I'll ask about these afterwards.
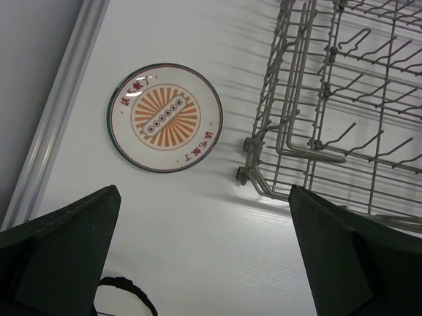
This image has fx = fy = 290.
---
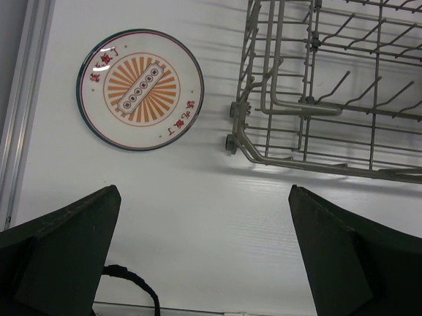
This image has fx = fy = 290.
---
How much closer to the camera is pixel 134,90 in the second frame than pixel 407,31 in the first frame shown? 10.5 cm
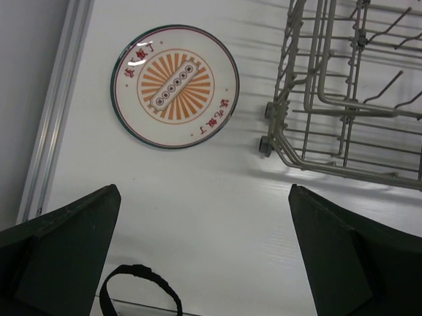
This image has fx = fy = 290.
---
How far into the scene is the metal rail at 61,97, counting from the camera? Approximately 47.0 cm
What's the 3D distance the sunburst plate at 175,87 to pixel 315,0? Approximately 27.2 cm
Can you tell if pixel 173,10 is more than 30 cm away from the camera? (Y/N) Y
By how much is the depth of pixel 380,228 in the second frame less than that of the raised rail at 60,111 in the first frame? 42.5 cm
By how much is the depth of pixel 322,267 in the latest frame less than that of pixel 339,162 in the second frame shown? 36.8 cm
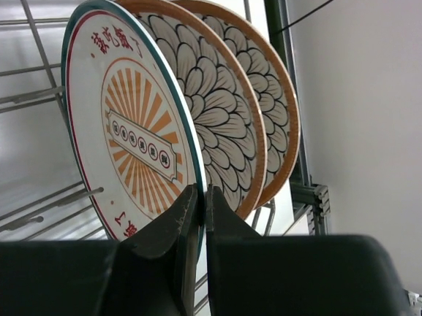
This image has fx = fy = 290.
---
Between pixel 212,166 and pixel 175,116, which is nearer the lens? Pixel 175,116
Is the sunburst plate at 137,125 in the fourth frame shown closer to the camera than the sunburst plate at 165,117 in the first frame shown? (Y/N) Y
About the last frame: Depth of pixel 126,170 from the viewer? Approximately 21.8 cm
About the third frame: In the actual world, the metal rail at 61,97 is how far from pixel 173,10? Approximately 23.5 cm
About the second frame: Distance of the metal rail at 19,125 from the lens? Approximately 45.9 cm
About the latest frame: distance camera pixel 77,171 Approximately 31.7 cm
